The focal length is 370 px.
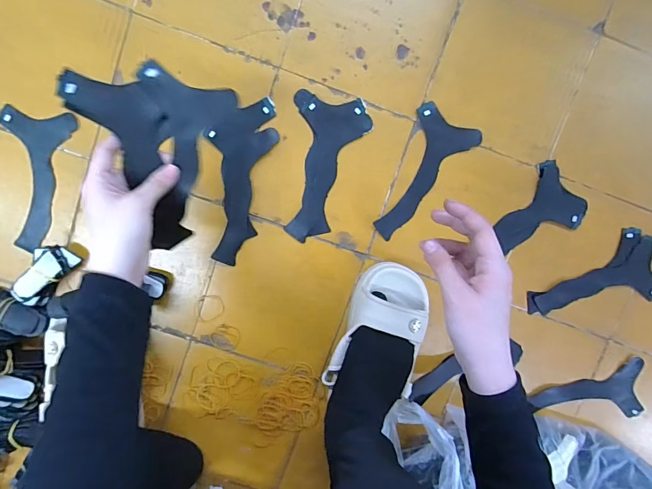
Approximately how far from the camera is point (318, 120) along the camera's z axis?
0.508m

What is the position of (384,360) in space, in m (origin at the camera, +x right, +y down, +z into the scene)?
(0.076, 0.150, 0.482)

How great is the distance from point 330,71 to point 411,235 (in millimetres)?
252

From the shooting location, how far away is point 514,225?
1.785 feet

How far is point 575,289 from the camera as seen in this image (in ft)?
1.812

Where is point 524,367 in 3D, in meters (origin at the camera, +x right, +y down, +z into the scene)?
(0.302, 0.186, 0.565)

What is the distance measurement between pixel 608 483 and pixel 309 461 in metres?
0.446

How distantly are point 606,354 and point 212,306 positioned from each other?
60.0 cm

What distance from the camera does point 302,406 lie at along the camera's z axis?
1.834 feet

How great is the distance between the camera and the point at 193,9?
19.16 inches

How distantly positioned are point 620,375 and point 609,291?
0.138 m

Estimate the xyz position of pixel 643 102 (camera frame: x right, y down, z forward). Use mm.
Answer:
(449, -200, 526)

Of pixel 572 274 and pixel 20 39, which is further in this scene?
pixel 572 274

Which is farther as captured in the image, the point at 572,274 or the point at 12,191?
the point at 572,274

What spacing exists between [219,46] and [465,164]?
372 millimetres

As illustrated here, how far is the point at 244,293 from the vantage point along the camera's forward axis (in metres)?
0.540

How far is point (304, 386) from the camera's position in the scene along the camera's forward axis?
1.822 ft

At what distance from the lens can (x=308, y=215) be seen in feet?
1.728

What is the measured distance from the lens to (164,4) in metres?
0.482

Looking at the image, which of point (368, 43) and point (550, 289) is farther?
point (550, 289)

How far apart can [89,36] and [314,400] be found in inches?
22.98
